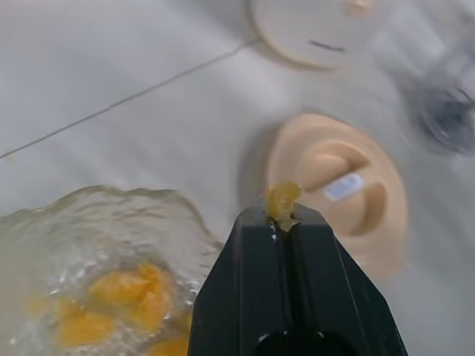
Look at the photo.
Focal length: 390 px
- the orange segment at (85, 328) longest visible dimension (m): 0.03
